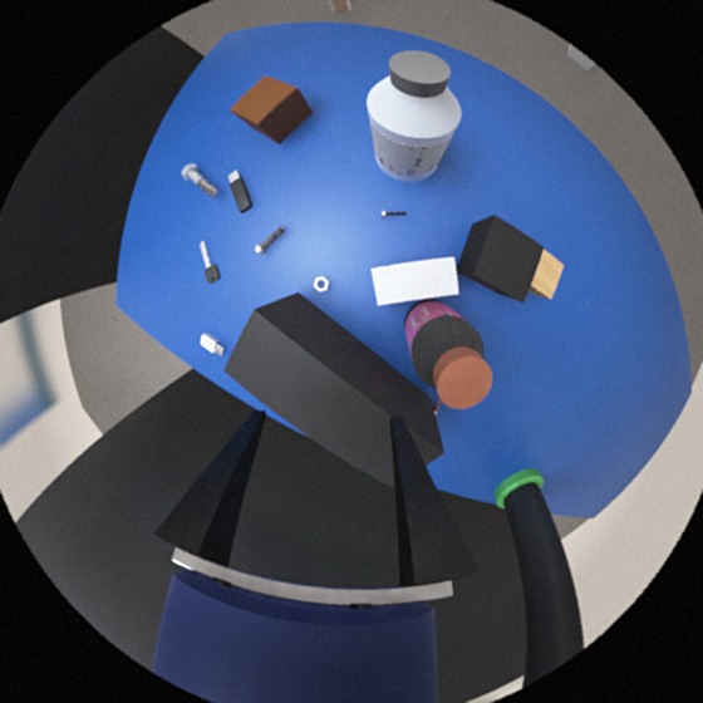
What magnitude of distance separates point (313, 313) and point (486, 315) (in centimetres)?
16.8

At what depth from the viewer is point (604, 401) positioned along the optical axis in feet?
0.676

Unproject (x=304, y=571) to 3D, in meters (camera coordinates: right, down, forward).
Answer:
(-0.100, 0.468, 0.336)

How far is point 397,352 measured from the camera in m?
0.232

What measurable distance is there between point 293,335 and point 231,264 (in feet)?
0.468

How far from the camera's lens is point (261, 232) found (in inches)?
8.13

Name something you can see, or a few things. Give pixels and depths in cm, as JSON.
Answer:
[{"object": "box", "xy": [414, 280], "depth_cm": 15.6}, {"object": "bolt", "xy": [392, 214], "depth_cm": 18.0}, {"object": "block", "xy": [330, 386], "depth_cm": 15.8}, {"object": "nut", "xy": [325, 280], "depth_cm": 21.0}, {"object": "bottle", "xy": [446, 348], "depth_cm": 12.0}, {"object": "cube", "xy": [500, 257], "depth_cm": 13.9}]

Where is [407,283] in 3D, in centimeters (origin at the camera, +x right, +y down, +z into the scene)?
(3.9, -4.8, 15.7)

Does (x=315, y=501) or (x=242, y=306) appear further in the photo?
(x=315, y=501)

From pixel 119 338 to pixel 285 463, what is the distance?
2167mm

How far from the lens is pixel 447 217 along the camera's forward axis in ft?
0.582

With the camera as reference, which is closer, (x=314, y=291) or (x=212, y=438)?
(x=314, y=291)

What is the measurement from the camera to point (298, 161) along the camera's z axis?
0.174 m

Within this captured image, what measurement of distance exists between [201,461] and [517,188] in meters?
0.745

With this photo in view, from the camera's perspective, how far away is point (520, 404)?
0.760 feet

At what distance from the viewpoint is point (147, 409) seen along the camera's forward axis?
1.508 feet

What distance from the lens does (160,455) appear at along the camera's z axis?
15.41 inches

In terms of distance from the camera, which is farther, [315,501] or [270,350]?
[315,501]
